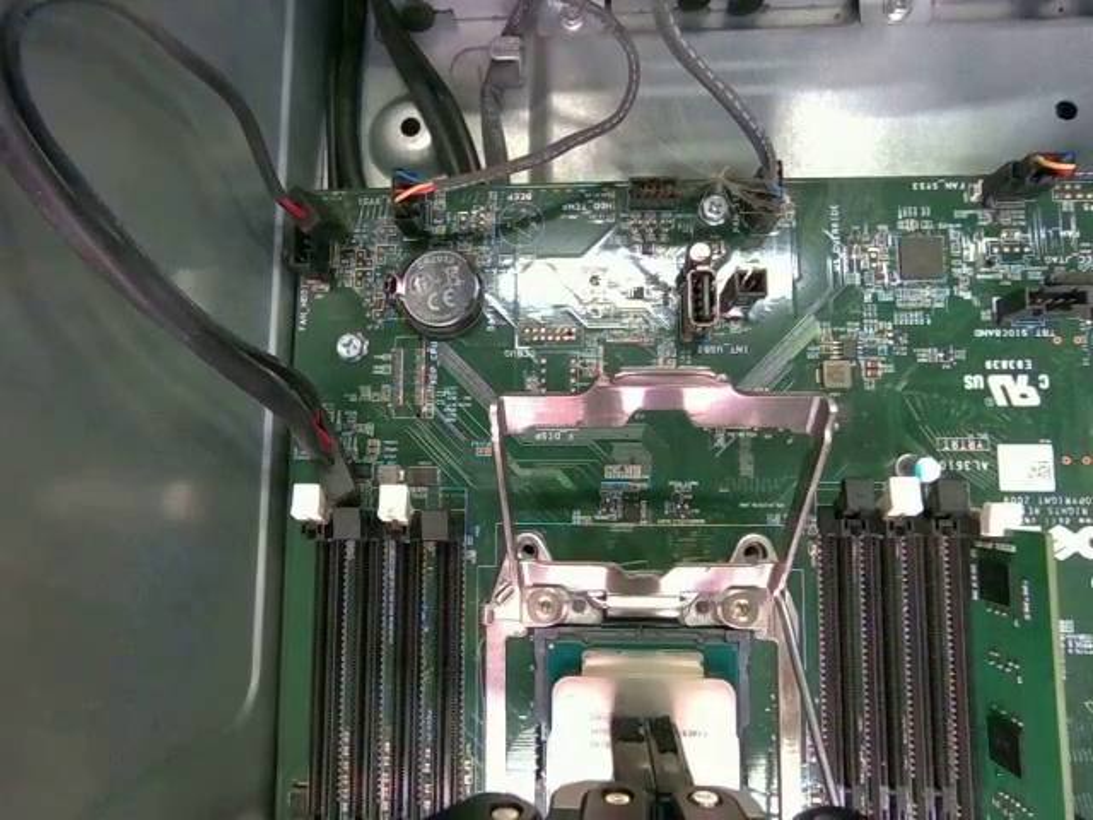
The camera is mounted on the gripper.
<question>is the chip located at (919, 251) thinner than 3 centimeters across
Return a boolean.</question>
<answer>True</answer>
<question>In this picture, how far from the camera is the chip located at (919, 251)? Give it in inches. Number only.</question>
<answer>6.7</answer>
